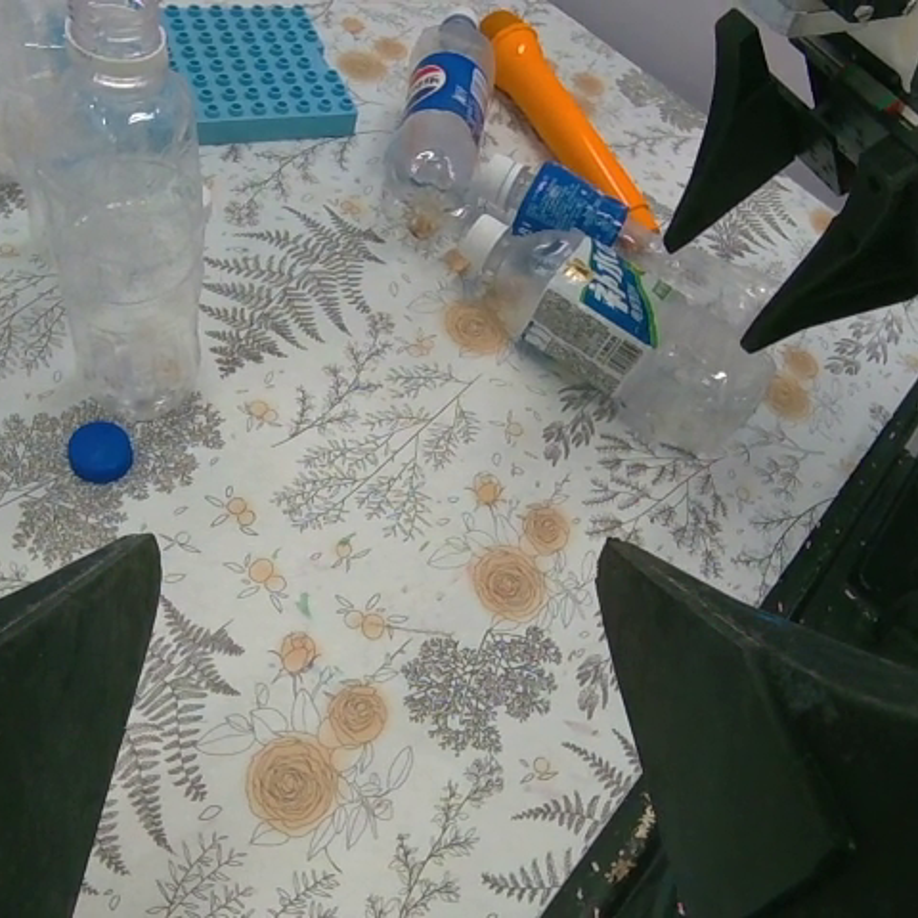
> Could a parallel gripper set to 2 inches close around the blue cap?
Yes.
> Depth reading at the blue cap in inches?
14.4
